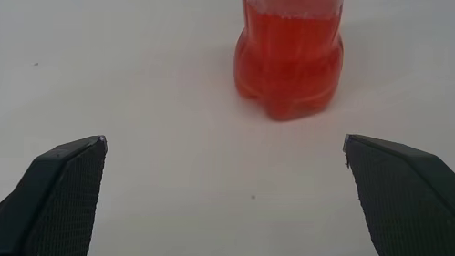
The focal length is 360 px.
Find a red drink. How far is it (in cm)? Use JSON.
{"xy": [288, 52], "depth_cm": 17.9}
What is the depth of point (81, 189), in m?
0.08
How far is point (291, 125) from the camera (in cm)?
21.9
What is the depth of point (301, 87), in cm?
19.4
